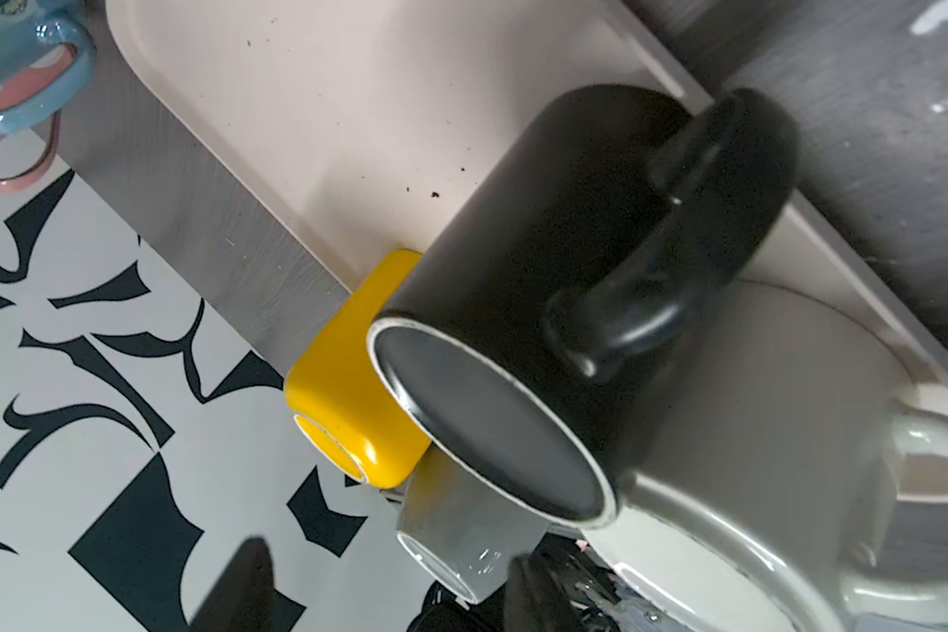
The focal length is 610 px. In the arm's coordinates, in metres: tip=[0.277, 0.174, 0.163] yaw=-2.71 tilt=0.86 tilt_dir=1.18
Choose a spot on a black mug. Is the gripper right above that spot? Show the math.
Black mug: pixel (549, 249)
Where the gripper would land: (690, 139)
Error right in the image ≈ -0.014 m
Error up in the image ≈ -0.023 m
Image right, in the arm's axes = (cos(yaw), sin(yaw)) = (cos(-2.71), sin(-2.71)) = (-0.908, -0.418)
Image up, in the arm's axes = (-sin(yaw), cos(yaw)) = (0.418, -0.908)
Move = error right · image right + error up · image up = -0.014 · (-0.908, -0.418) + (-0.023) · (0.418, -0.908) = (0.003, 0.027) m
New position = tip + move = (0.277, 0.174) + (0.003, 0.027) = (0.280, 0.201) m
Length of the move = √(0.003² + 0.027²) = 0.027 m
Lined up (within 0.02 m)? 0.027 ≥ 0.02, so no
